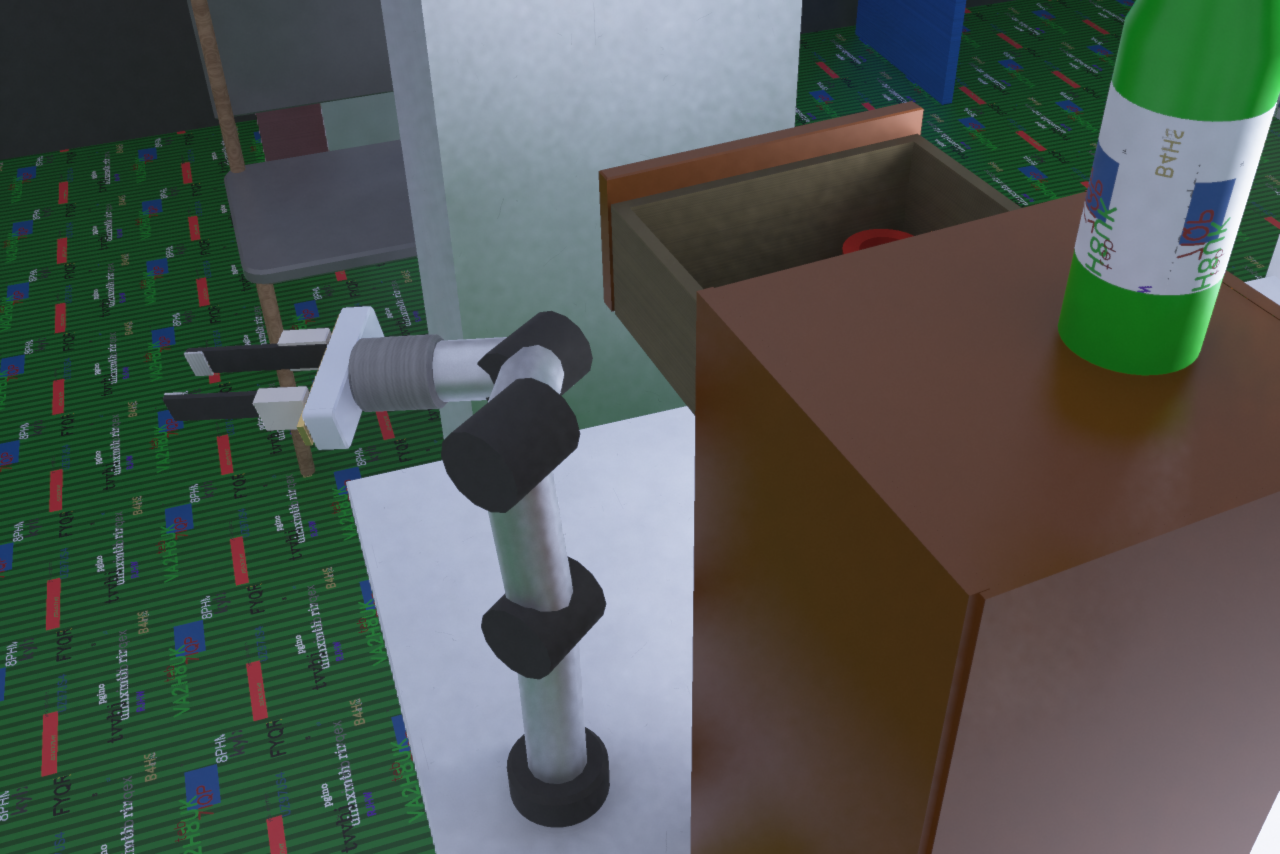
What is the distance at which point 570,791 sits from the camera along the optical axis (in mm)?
952

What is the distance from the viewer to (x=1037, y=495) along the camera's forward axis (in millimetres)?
489

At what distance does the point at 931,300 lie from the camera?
1.950 feet

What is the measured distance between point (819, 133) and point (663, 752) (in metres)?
0.509

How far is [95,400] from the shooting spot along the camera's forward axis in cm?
269.8

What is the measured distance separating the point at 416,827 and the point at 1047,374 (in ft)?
5.057

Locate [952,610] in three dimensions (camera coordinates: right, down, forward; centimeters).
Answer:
(11.1, 6.5, 46.2)

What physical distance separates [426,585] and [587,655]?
17.1cm

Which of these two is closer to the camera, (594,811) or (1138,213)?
(1138,213)

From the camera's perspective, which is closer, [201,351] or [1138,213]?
[1138,213]

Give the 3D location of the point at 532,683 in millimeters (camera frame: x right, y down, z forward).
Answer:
(-74, 176, 891)

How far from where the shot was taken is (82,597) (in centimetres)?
225.3

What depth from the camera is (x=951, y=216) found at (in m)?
0.764

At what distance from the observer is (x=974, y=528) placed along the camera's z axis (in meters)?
0.475

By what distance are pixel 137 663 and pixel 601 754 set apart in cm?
141.0

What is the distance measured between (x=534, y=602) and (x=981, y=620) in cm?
43.3

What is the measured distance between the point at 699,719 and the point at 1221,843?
0.290m

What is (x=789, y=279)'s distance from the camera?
24.04 inches

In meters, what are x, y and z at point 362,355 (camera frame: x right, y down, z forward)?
(-0.201, -0.052, 0.942)

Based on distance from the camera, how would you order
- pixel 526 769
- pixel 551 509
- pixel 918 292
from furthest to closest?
pixel 526 769, pixel 551 509, pixel 918 292

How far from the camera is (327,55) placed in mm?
2430

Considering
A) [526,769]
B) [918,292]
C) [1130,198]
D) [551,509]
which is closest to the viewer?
[1130,198]
